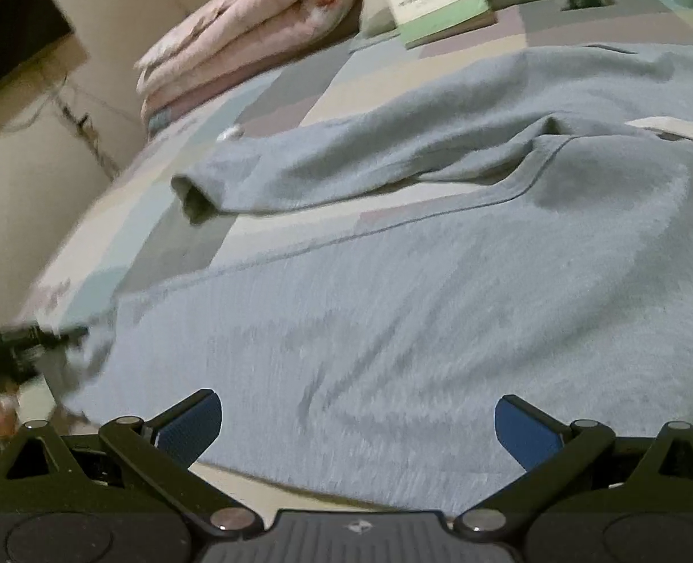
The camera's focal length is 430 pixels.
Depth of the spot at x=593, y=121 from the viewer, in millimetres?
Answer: 252
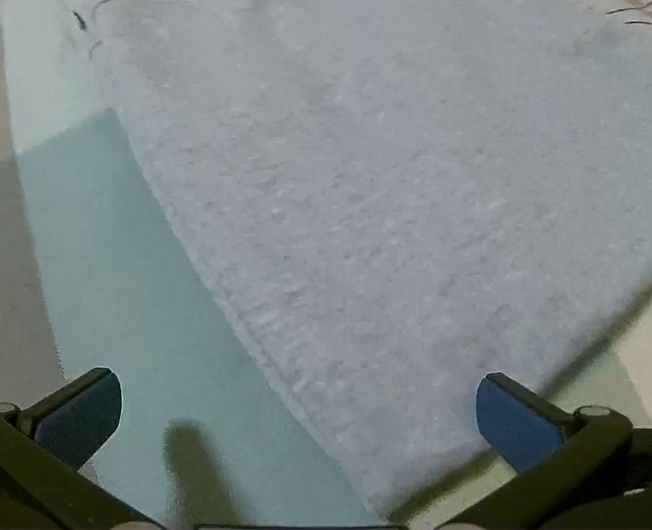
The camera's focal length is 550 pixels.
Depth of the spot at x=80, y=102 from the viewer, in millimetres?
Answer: 265
